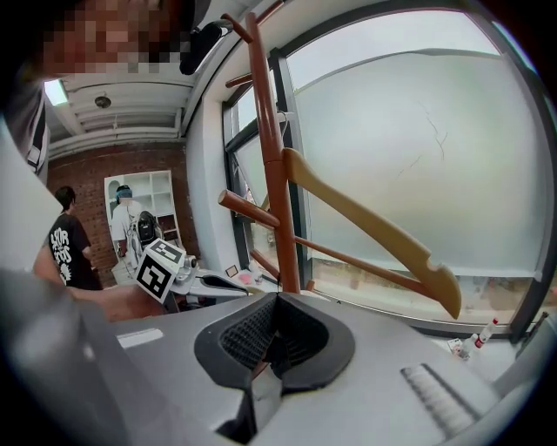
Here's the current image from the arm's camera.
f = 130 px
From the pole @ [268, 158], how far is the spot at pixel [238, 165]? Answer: about 1.48 m
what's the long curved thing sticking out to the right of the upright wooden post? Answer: a wooden coat hanger
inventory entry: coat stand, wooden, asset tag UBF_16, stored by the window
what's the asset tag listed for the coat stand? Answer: the asset tag for the coat stand is UBF_16.
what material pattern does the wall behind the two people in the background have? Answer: brick
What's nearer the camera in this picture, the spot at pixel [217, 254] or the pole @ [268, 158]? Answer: the pole @ [268, 158]
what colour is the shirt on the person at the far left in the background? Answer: the shirt is black with some white lettering.
